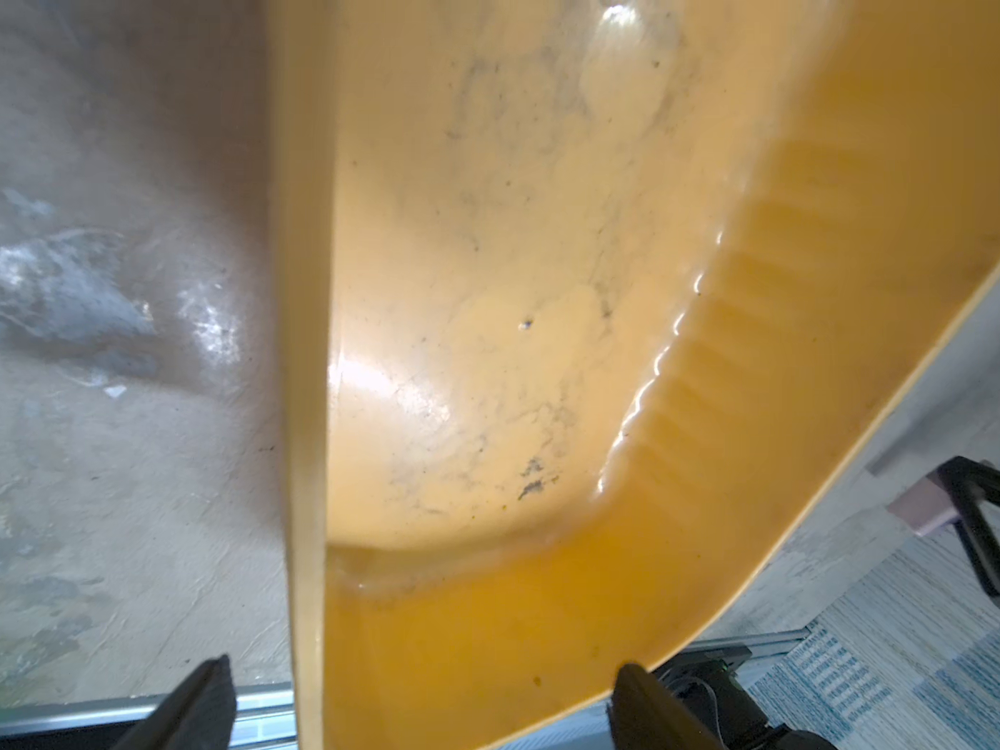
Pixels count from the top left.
If the gripper moves 2 inches in the direction it points, is it still short of the yellow tub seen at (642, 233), or not?
(A) No
(B) Yes
=> B
With depth held fixed, what translation aligns the gripper with the yellow tub?
(A) 2 inches left and 3 inches up
(B) 2 inches left and 3 inches down
(C) 2 inches right and 3 inches up
(D) 2 inches right and 3 inches down
=> C
